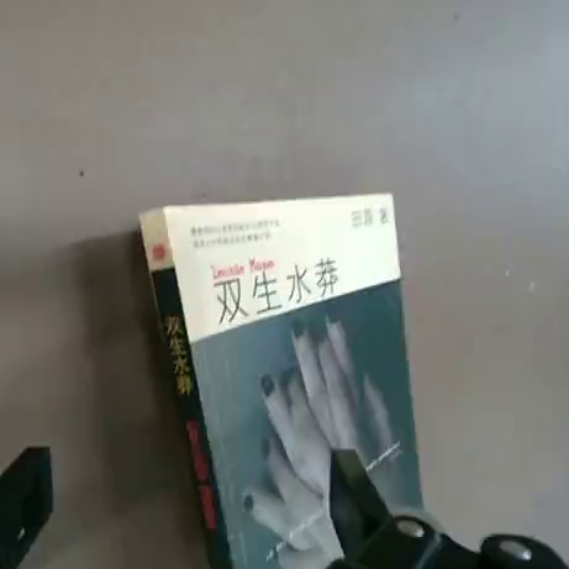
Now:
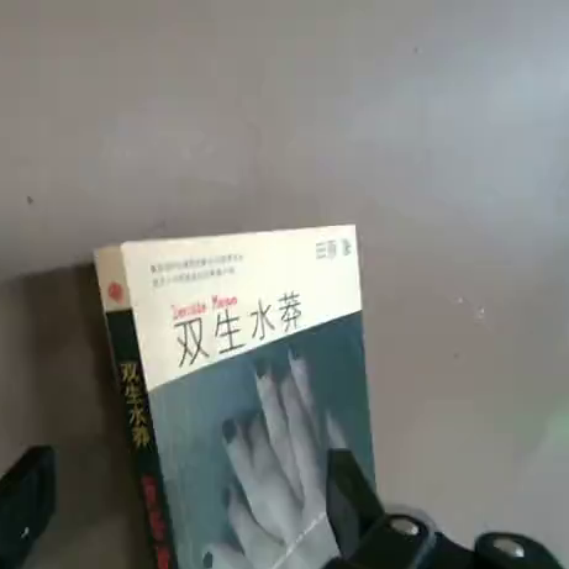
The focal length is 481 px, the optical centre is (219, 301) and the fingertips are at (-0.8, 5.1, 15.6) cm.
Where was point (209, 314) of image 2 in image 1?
[247, 275]
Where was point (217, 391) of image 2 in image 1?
[255, 348]
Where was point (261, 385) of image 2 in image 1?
[298, 345]
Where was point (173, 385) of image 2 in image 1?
[213, 339]
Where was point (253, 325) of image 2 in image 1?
[290, 288]
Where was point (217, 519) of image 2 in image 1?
[257, 466]
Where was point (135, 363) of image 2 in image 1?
[178, 317]
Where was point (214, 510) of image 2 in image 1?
[254, 458]
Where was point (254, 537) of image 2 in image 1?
[293, 487]
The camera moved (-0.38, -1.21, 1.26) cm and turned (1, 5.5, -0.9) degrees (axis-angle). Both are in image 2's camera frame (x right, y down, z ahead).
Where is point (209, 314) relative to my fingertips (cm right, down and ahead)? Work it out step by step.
Match in image 1: (247, 275)
Lens distortion: small
Corrected for the turn = (247, 275) rotated by (-1, -5.5, 0.9) degrees = (201, 284)
Disparity in y = 284 - 314 = -30 px
Pixels from centre = 284 - 301 = -17 px
Depth = (focal length × move down - pixels from centre × move ahead) / disparity = (481 × (-1.21) - (-17) × 1.26) / (-30) = (-582.01 - (-21.42)) / (-30) = -560.59 / (-30) = 18.7 cm
Right of the camera = (x - centre x) × depth / focal length = (209 - 219) × 18.7 / 481 = -0.4 cm
Down from the camera = (y - centre y) × depth / focal length = (314 - 301) × 18.7 / 481 = 0.5 cm
Offset = (right, down, depth) - fingertips = (-0.4, 0.5, 18.7) - (-0.8, 5.1, 15.6) = (0.4, -4.6, 3.1) cm
Is that point where the fingertips would close? no
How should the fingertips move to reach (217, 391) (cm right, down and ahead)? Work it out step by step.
Match in image 1: (255, 348)
Lens distortion: small
Corrected for the turn = (255, 348) rotated by (-1, -5.5, 0.9) degrees = (208, 357)
Disparity in y = 357 - 391 = -34 px
Pixels from centre = 357 - 301 = 56 px
Depth = (focal length × move down - pixels from centre × move ahead) / disparity = (481 × (-1.21) - 56 × 1.26) / (-34) = (-582.01 - 70.56) / (-34) = -652.57 / (-34) = 19.2 cm
Right of the camera = (x - centre x) × depth / focal length = (217 - 219) × 19.2 / 481 = -0.1 cm
Down from the camera = (y - centre y) × depth / focal length = (391 - 301) × 19.2 / 481 = 3.6 cm
Offset = (right, down, depth) - fingertips = (-0.1, 3.6, 19.2) - (-0.8, 5.1, 15.6) = (0.7, -1.5, 3.6) cm
Is that point where the fingertips would close? no
